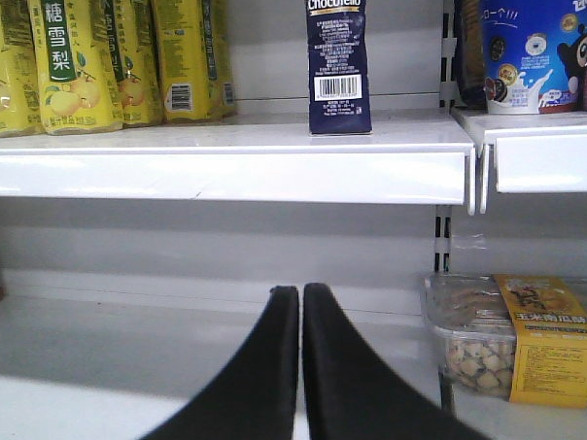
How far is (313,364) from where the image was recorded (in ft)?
0.311

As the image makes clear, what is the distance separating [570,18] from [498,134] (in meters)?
0.166

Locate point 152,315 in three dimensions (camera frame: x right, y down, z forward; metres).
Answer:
(-0.217, 0.146, 0.747)

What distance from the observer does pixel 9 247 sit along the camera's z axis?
82.9 centimetres

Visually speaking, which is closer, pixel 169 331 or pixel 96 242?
pixel 169 331

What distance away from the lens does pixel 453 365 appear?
518 mm

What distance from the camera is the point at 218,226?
70.3 cm

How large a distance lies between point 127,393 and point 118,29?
39.9 cm

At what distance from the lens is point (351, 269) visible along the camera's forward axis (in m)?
0.667

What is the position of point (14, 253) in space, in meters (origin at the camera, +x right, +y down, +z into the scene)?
(-0.477, 0.056, 0.830)

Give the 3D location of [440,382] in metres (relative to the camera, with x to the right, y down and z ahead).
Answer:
(0.167, 0.184, 0.554)

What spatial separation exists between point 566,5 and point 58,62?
401 mm

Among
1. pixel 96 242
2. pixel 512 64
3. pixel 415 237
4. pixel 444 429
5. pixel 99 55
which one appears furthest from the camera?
pixel 96 242

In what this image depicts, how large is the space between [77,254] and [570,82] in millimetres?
728

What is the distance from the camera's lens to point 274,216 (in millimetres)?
673

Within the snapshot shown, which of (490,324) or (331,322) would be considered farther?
(490,324)

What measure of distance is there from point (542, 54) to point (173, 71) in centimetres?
35.7

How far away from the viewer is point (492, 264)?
613 millimetres

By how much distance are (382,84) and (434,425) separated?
22.20 inches

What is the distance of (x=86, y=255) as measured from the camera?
0.787 metres

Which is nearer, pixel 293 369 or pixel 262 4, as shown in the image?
pixel 293 369

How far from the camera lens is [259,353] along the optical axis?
0.085 metres

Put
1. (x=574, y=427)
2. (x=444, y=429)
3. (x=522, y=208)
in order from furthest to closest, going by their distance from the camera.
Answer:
1. (x=522, y=208)
2. (x=574, y=427)
3. (x=444, y=429)
